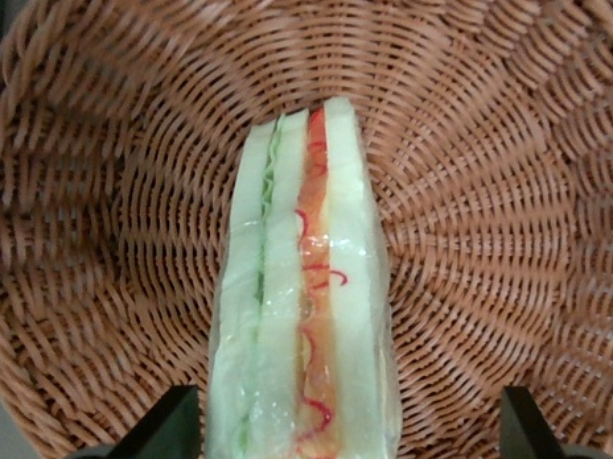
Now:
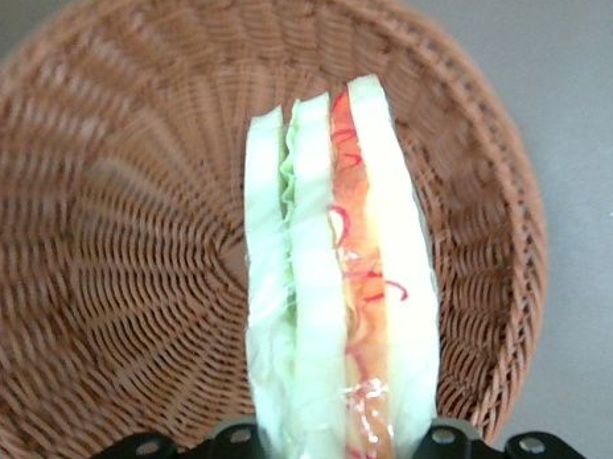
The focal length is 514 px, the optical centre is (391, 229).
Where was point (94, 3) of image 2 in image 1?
out of view
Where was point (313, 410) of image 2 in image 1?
moved
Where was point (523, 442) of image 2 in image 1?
on the gripper
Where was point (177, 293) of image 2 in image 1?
hidden
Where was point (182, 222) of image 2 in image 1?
hidden
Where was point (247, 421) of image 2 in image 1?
on the gripper
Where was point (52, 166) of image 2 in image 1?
[154, 40]
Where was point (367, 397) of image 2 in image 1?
moved
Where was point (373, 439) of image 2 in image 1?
moved
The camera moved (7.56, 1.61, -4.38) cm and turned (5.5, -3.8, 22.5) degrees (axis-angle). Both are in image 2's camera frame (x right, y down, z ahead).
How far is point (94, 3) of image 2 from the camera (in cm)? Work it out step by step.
Match in image 1: out of view, so can't triangulate
Depth by eye ≈ 23.7 cm
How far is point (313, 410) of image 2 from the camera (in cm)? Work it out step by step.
Match in image 1: it moved, so can't triangulate
Depth by eye ≈ 11.2 cm
